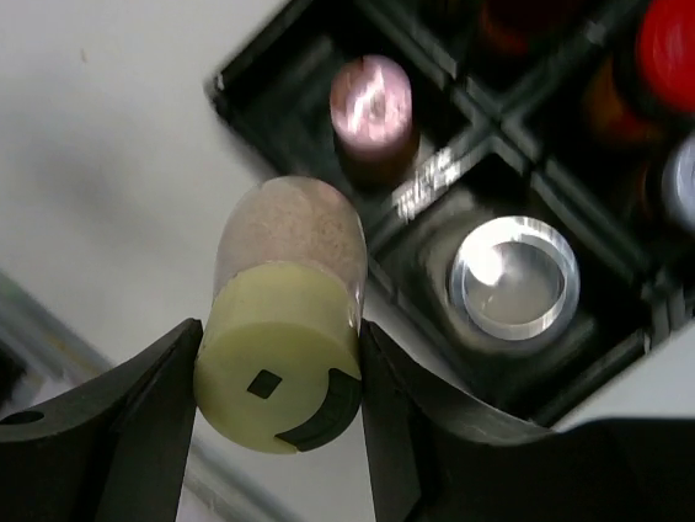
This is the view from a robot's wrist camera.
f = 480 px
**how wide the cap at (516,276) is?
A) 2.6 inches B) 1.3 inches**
A

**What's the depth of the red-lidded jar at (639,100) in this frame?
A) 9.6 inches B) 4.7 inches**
A

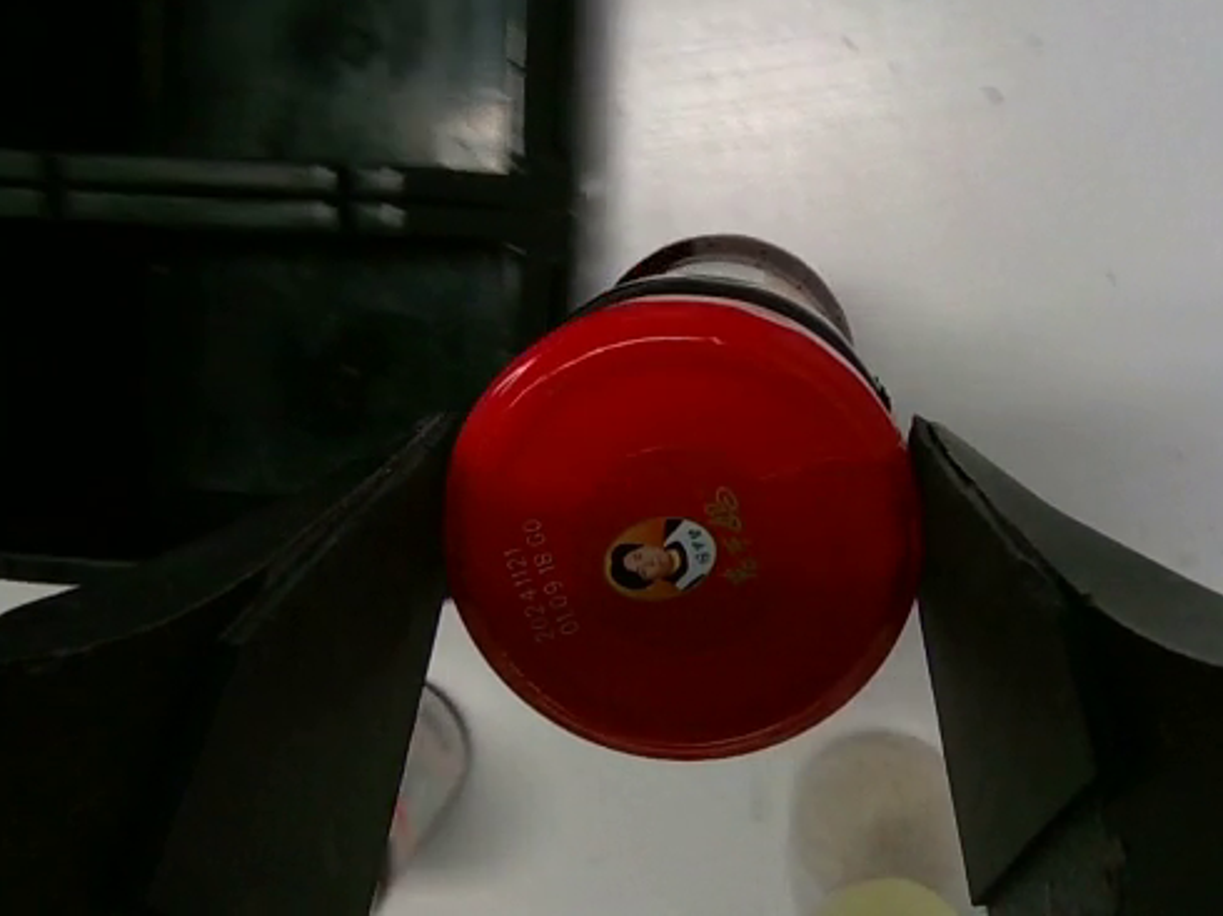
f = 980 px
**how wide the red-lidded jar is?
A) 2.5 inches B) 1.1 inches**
A

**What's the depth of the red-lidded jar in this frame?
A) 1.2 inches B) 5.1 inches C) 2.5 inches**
B

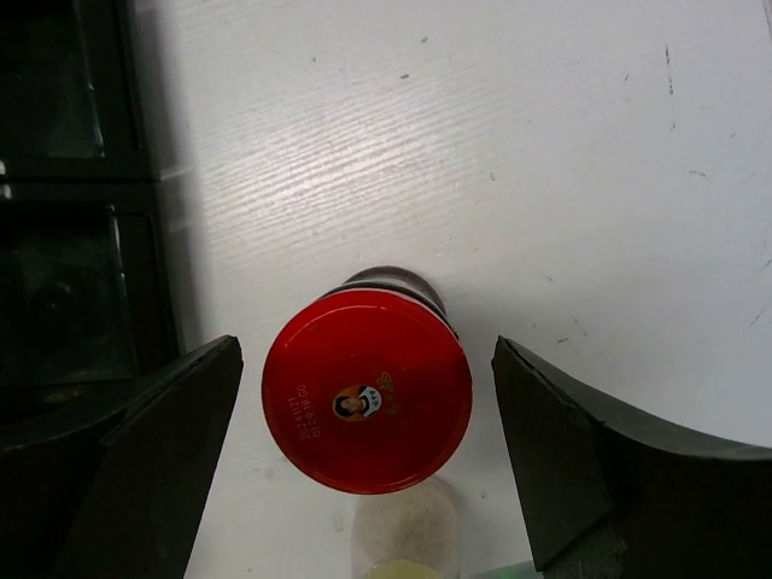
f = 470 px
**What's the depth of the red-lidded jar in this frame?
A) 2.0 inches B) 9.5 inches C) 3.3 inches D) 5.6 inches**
D

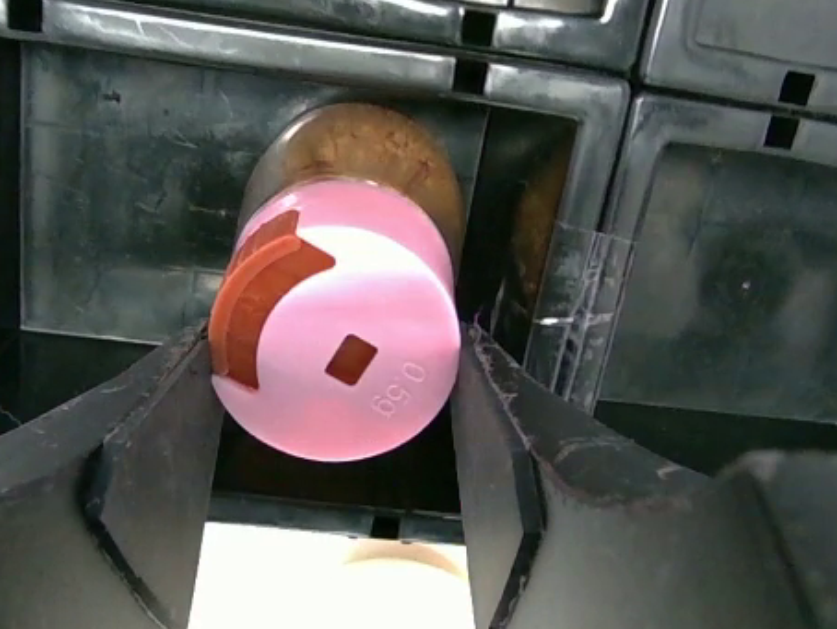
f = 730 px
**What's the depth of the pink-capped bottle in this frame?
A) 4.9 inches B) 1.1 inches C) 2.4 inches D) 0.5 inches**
A

